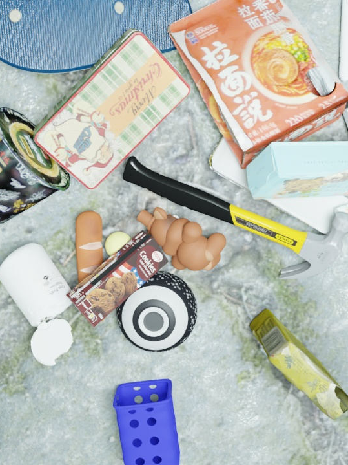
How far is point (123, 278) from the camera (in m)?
0.817
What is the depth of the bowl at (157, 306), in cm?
85.9
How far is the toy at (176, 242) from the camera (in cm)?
84.7
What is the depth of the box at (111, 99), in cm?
80.9
